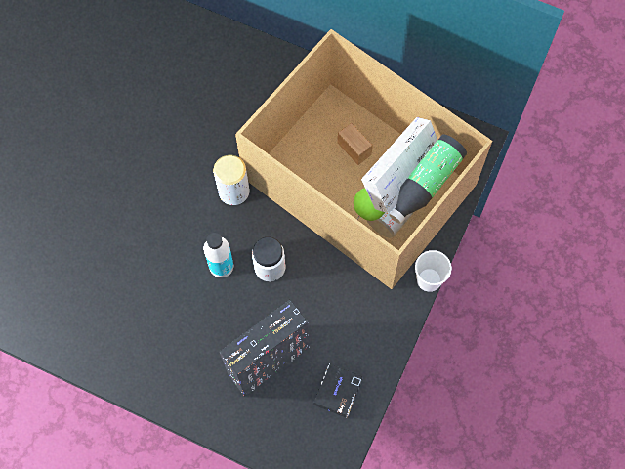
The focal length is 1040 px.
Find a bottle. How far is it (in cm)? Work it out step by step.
Position in the image: (428, 177)
Opposite edges: (393, 220), (457, 140)
Span in the image = √((457 − 393)² + (220 − 140)²) = 102 px
Real span ≈ 19.9 cm
Depth = focal length × real span ÷ span in the image = 1040 × 19.9 ÷ 102 = 202.9 cm
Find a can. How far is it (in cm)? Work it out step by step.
Position in the image: (231, 180)
Opposite edges: (216, 182), (246, 177)
Span in the image = √((246 − 216)² + (182 − 177)²) = 30 px
Real span ≈ 6.1 cm
Depth = focal length × real span ÷ span in the image = 1040 × 6.1 ÷ 30 = 211.5 cm
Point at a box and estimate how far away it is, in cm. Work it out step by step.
Position in the image: (398, 164)
Opposite edges: (371, 200), (433, 128)
Span in the image = √((433 − 371)² + (200 − 128)²) = 95 px
Real span ≈ 19.6 cm
Depth = focal length × real span ÷ span in the image = 1040 × 19.6 ÷ 95 = 214.6 cm
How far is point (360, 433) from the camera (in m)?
2.046
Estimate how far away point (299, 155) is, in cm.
224.6
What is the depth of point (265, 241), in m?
2.066
